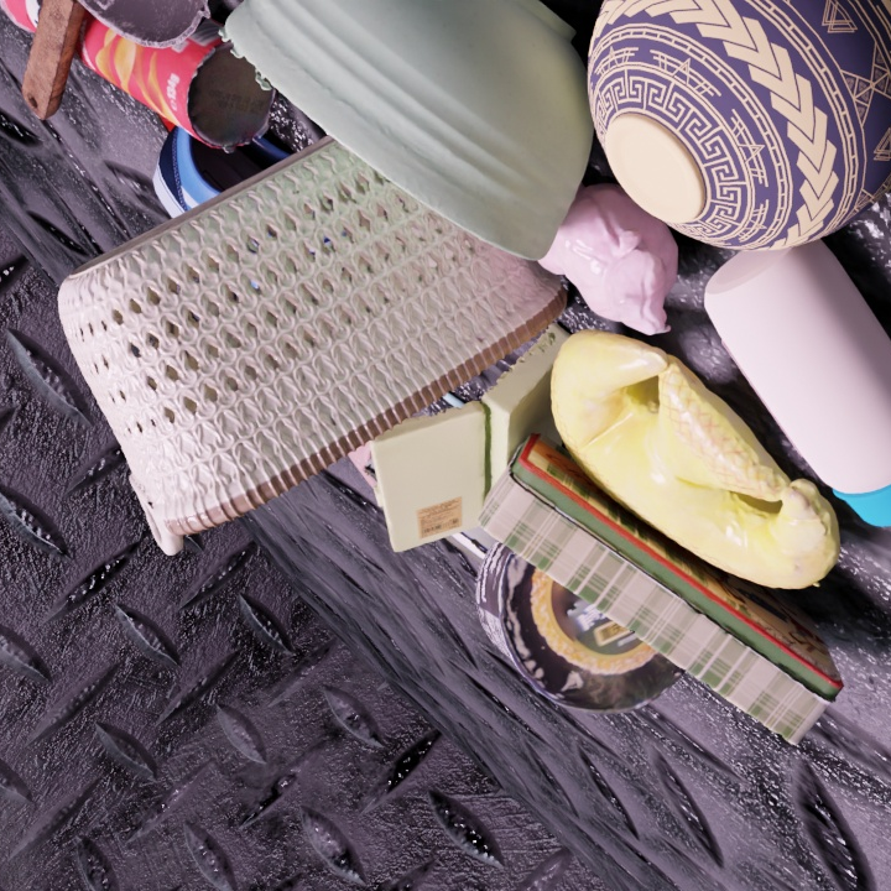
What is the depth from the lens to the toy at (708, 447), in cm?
56.4
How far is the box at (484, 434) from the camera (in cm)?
70.7
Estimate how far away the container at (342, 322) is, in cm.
58.5
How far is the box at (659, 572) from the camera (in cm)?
62.0
